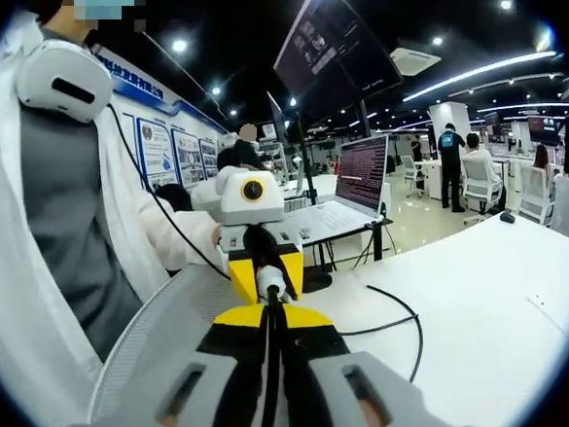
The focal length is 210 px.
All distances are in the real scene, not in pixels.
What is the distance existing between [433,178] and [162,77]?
16.237 feet

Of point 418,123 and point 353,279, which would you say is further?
point 418,123

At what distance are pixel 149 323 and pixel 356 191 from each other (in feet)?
2.232

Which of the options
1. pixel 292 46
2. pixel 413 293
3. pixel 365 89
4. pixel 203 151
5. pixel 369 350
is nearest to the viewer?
pixel 369 350

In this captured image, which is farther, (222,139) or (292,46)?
(222,139)

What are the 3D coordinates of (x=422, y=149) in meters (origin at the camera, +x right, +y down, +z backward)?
(3.951, -1.824, -4.683)

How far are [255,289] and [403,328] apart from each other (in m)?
0.355

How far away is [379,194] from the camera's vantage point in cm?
53.8

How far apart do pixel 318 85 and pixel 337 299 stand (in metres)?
0.683

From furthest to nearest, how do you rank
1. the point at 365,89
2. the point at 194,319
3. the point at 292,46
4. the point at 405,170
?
the point at 405,170 → the point at 292,46 → the point at 365,89 → the point at 194,319

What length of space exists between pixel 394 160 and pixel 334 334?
245.68 inches

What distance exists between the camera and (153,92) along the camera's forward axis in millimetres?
1735

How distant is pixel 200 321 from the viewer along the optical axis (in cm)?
23.8

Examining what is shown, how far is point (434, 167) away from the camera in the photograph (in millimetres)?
3228

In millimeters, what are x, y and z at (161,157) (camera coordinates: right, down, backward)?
(-1377, -642, -1959)

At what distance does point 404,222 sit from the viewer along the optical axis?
2774 millimetres

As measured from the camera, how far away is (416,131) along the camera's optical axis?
15.389 feet

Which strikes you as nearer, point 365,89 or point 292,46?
point 365,89

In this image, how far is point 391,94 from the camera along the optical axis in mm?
4112

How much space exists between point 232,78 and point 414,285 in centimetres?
350.5

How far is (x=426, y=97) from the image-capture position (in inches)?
156.00

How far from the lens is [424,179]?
3.672 m

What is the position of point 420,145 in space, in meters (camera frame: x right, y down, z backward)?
(3.767, -1.870, -4.528)
